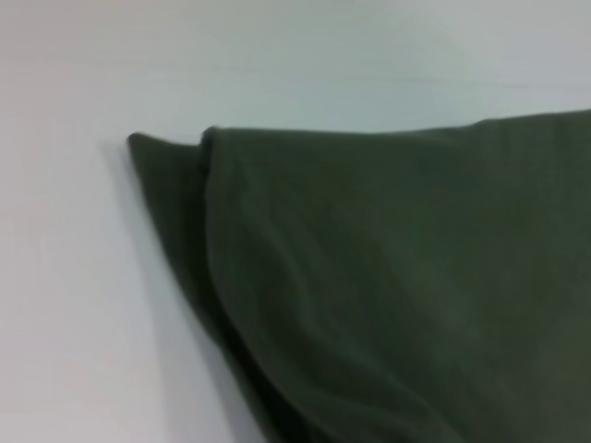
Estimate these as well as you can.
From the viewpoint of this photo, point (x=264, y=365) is 23.8 centimetres away.
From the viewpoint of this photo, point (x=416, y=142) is 38.8 centimetres away.
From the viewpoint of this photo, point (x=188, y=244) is 26.9 centimetres away.
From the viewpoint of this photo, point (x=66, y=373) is 21.2 centimetres away.
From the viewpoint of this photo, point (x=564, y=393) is 28.3 centimetres away.
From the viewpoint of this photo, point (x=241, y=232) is 27.6 centimetres away.
